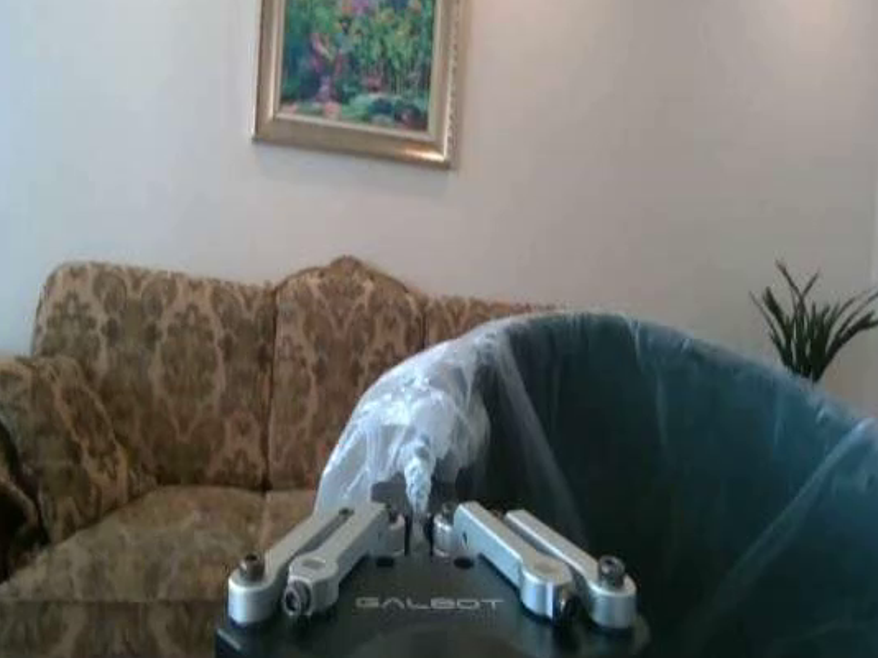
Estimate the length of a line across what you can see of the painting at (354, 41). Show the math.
Actual size ≈ 81.4 cm
Endpoints: (260, 36), (460, 48)
Size in the image = √((460 − 260)² + (48 − 36)²) = 200 px
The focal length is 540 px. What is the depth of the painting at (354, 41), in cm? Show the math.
Depth = focal length × actual size ÷ size in the image = 540 × 81.4 ÷ 200 = 219.8 cm
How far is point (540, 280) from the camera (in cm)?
232.0
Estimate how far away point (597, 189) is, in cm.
237.1
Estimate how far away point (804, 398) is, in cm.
24.1
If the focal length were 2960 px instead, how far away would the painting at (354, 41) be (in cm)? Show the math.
Depth = focal length × actual size ÷ size in the image = 2960 × 81.4 ÷ 200 = 1204.7 cm
